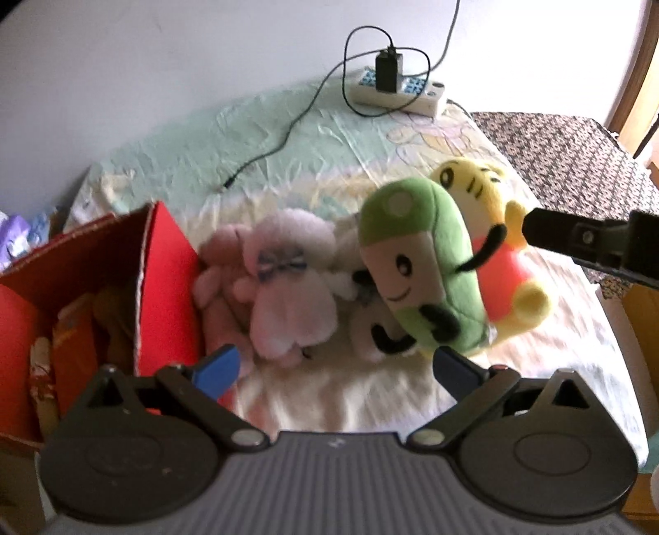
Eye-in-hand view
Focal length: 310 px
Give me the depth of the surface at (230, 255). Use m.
Approximately 0.271 m
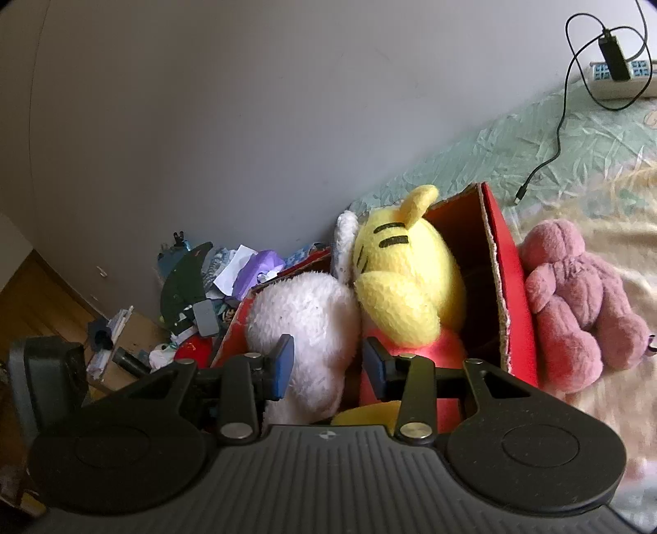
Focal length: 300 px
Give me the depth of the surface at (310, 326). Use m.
Approximately 0.169 m
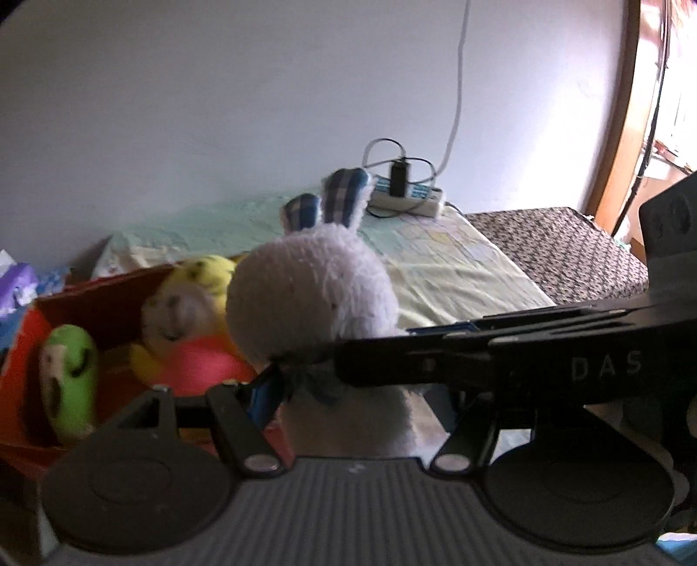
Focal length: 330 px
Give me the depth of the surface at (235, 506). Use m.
Approximately 0.045 m
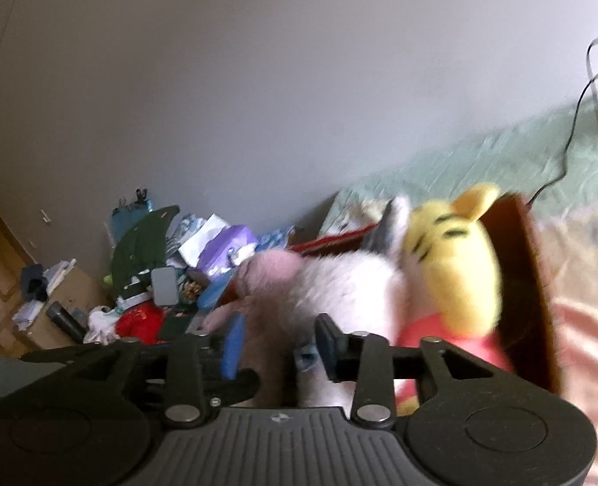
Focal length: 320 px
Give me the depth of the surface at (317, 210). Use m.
Approximately 0.788 m
